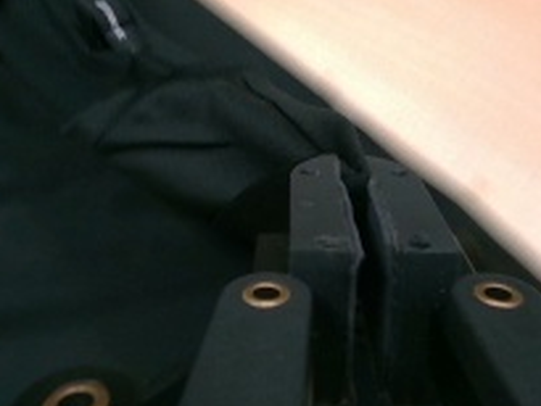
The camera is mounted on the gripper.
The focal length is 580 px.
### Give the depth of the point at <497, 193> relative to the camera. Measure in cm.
26.5 cm

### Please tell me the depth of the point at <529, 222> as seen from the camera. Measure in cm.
25.6 cm

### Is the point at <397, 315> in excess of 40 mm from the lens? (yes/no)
yes

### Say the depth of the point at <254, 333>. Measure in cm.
6.7 cm

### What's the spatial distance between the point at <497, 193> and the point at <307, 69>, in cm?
12.3 cm

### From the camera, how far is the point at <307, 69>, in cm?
31.7 cm

